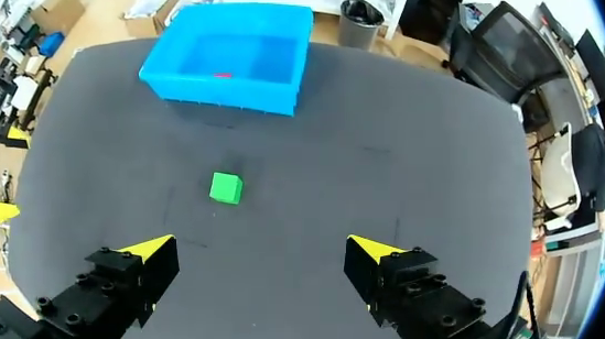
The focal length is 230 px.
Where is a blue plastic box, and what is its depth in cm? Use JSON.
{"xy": [224, 54], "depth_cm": 36.0}
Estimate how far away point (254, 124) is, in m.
0.313
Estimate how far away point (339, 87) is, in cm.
32.4
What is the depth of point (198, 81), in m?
0.266
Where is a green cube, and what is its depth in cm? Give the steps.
Location: (226, 186)
Opposite edges: (212, 185), (241, 191)
Apparent size = √((241 − 212)² + (191 − 185)²) = 30 px
True size ≈ 3.4 cm
Depth = focal length × true size / apparent size = 230 × 3.4 / 30 = 26.1 cm
